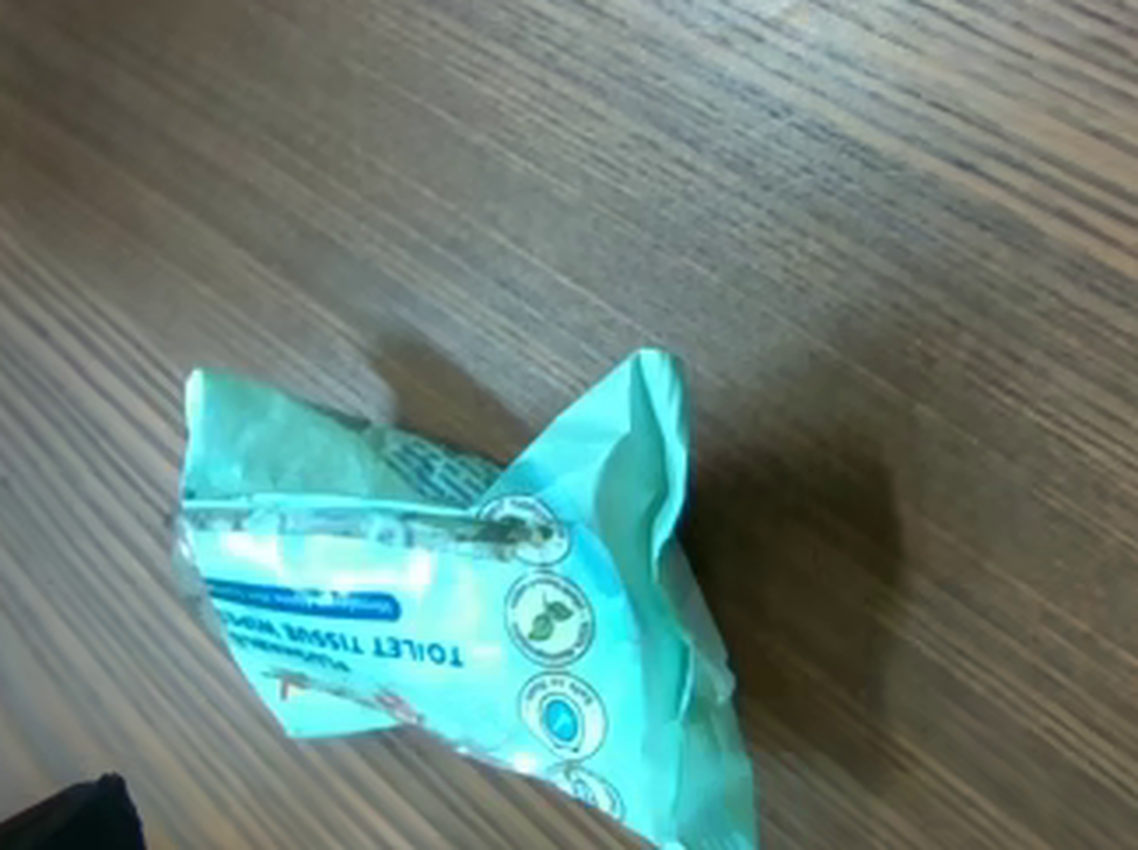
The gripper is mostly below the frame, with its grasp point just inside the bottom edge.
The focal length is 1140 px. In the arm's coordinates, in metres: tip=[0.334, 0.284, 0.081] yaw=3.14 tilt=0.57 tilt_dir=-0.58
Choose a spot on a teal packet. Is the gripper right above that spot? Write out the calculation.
Teal packet: pixel (435, 589)
Where the gripper would land: (973, 586)
Gap right in the picture ≈ -0.070 m
Gap up in the picture ≈ 0.001 m
Picture right, in the arm's axes = (cos(yaw), sin(yaw)) = (cos(3.14), sin(3.14)) = (-1.000, 0.002)
Picture up, in the arm's axes = (-sin(yaw), cos(yaw)) = (-0.002, -1.000)
Move = gap right × picture right + gap up × picture up = -0.070 × (-1.000, 0.002) + 0.001 × (-0.002, -1.000) = (0.070, -0.001) m
Target = tip + move = (0.334, 0.284) + (0.070, -0.001) = (0.404, 0.283) m
Length of the move = √(0.070² + (-0.001)²) = 0.070 m
Lined up (within 0.02 m)? 0.070 ≥ 0.02, so no
